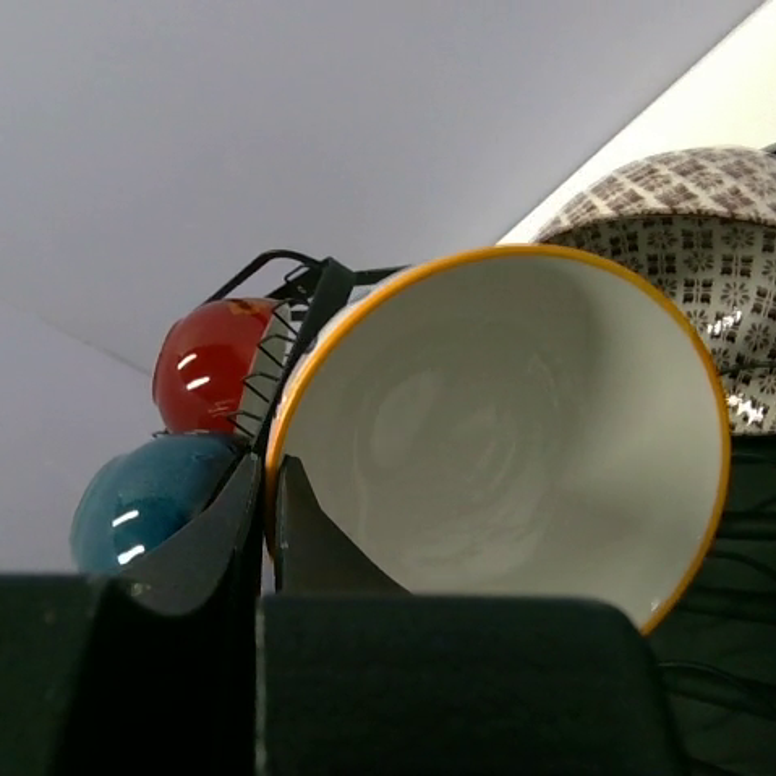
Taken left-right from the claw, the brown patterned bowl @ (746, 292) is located 168 millimeters to the right.
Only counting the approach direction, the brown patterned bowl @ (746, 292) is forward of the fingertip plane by 95 millimeters.
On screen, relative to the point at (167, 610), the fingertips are higher.
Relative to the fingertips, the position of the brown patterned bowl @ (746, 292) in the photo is higher.
